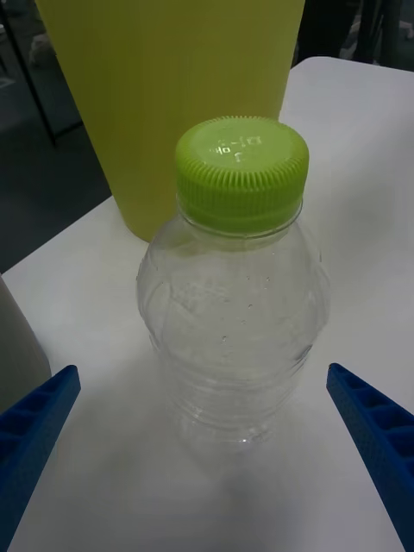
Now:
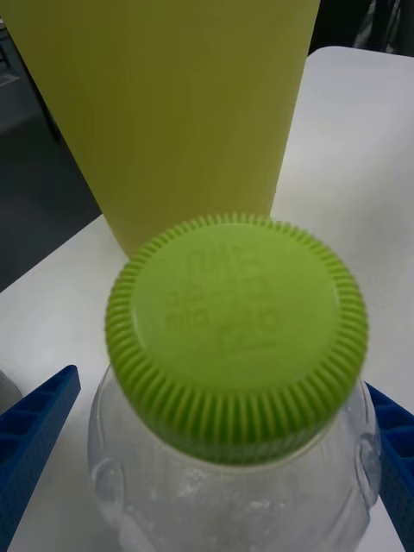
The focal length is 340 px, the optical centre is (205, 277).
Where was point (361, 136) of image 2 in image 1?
[342, 137]
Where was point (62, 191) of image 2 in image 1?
[57, 191]
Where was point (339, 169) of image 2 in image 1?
[321, 164]
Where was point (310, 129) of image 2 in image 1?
[296, 130]
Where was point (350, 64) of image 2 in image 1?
[334, 73]
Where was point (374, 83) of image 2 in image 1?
[355, 90]
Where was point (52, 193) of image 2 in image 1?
[47, 194]
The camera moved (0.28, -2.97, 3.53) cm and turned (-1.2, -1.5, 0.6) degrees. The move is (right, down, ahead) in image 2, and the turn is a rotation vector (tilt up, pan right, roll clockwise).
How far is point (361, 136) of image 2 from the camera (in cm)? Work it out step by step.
In image 1: (342, 137)
Lens distortion: small
With the camera's turn undone = (342, 137) rotated by (1.2, 1.5, -0.6) degrees = (352, 125)
Parallax in y = 125 − 136 = -11 px
Pixels from centre = 125 − 277 = -152 px
Depth = (focal length × move down − pixels from centre × move ahead) ÷ parallax = (340 × (-2.97) − (-152) × 3.53) ÷ (-11) = (-1009.8 − (-536.56)) ÷ (-11) = -473.24 ÷ (-11) = 43.0 cm
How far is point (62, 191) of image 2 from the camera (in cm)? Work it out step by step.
In image 1: (57, 191)
Lens distortion: small
With the camera's turn undone = (57, 191) rotated by (1.2, 1.5, -0.6) degrees = (66, 186)
Parallax in y = 186 − 191 = -5 px, too small to triangulate
Estimated depth ≈ 156.4 cm
